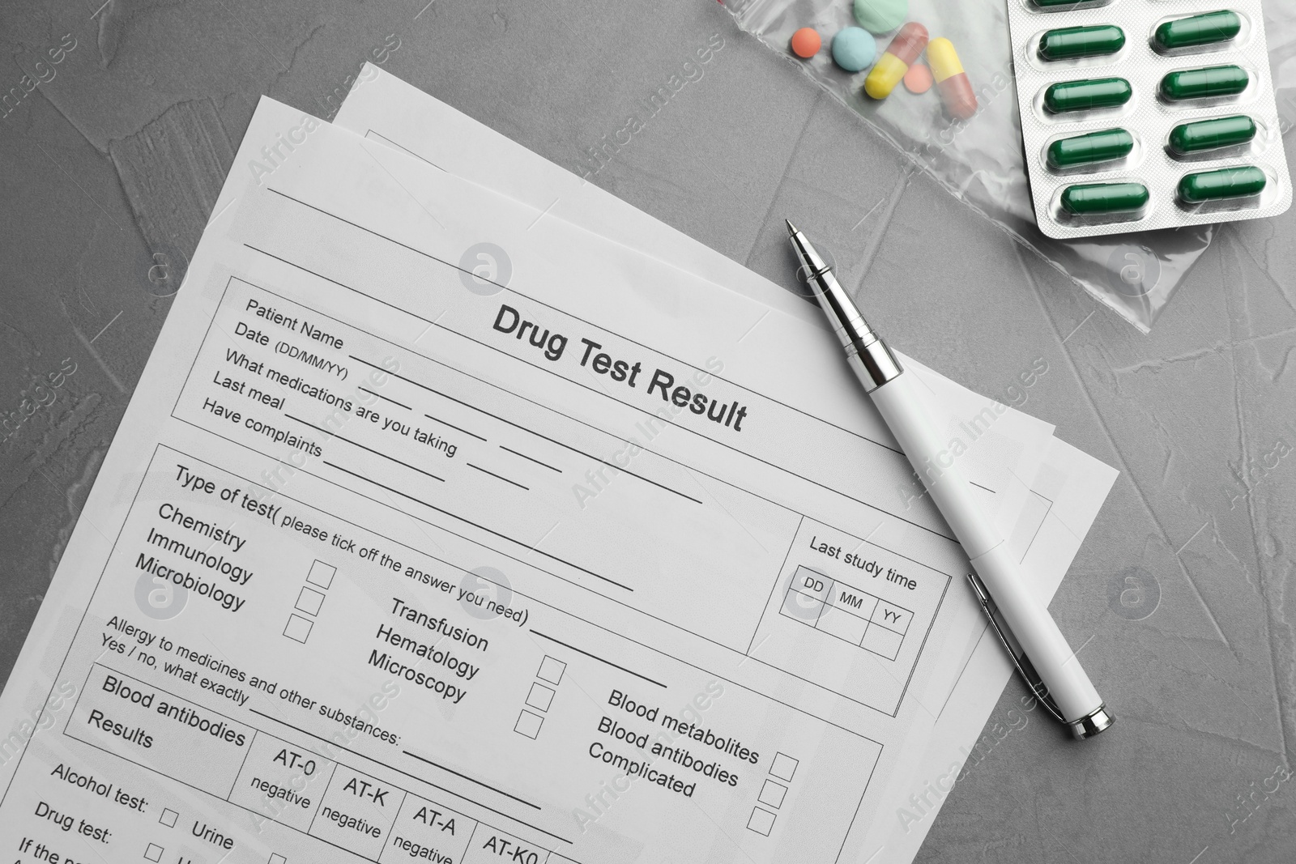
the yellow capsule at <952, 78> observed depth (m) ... 0.26
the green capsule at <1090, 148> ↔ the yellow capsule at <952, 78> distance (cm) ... 4
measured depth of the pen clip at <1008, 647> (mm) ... 253
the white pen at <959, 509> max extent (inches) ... 5
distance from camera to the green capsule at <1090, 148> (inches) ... 10
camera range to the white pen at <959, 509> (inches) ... 10
